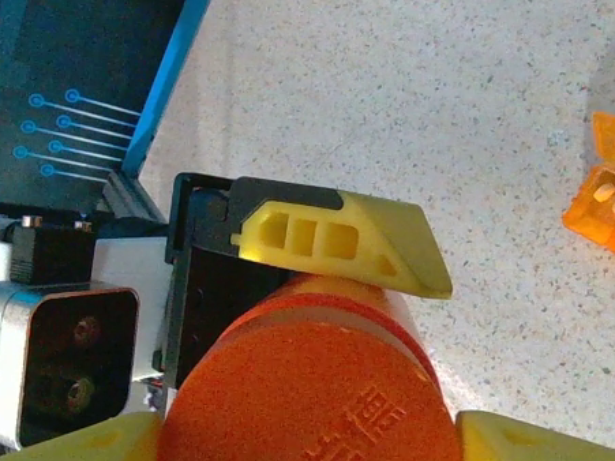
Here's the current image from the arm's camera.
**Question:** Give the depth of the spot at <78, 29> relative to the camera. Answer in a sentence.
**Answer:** The camera is 25.4 inches from the spot at <78, 29>.

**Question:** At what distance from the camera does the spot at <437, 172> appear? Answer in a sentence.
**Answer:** It's roughly 15.1 inches from the lens.

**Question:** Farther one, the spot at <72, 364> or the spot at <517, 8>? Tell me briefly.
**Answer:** The spot at <517, 8>, by depth.

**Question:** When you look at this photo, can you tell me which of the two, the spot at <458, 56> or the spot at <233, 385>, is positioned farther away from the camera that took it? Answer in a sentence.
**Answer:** The spot at <458, 56> lies farther out.

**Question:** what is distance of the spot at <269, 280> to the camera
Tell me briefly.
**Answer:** Somewhere near 7.7 inches.

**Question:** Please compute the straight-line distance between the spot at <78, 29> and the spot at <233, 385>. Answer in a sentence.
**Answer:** I get 26.7 inches.

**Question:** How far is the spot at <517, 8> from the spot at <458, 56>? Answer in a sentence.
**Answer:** The distance is about 1.9 inches.

